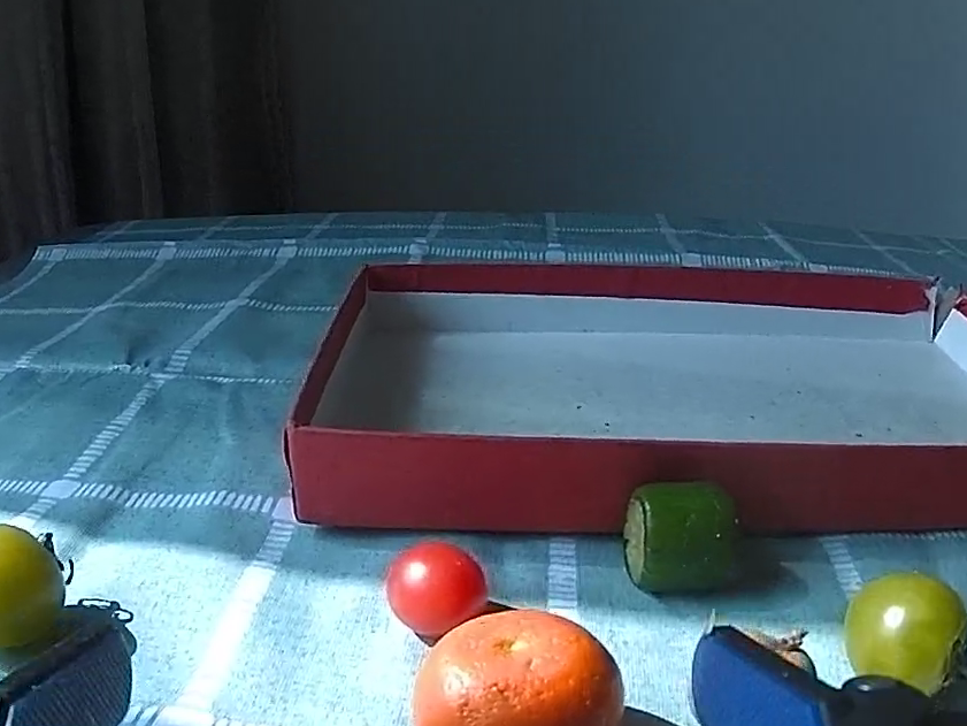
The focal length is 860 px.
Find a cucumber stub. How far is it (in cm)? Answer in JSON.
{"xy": [683, 536], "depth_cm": 23.0}
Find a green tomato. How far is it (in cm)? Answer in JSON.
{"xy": [5, 586], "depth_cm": 21.1}
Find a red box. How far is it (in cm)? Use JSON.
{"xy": [512, 481], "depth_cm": 25.7}
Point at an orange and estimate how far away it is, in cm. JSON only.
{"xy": [519, 703], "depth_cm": 16.5}
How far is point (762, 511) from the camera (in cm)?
25.6
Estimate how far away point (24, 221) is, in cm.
86.7
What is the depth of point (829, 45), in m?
1.028
